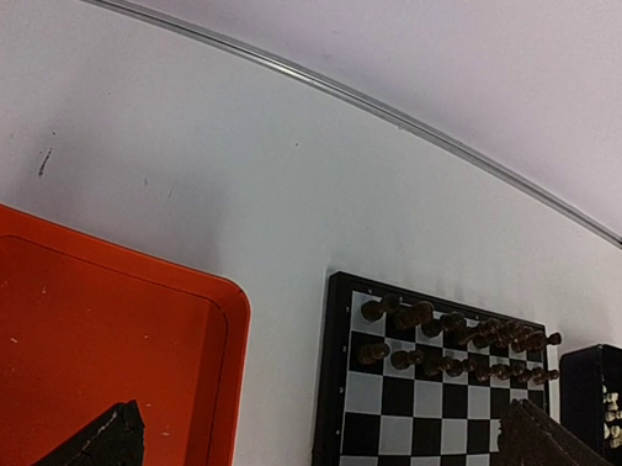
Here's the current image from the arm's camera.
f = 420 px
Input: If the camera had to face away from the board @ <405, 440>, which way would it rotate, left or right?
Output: left
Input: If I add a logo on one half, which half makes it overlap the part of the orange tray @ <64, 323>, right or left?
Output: left
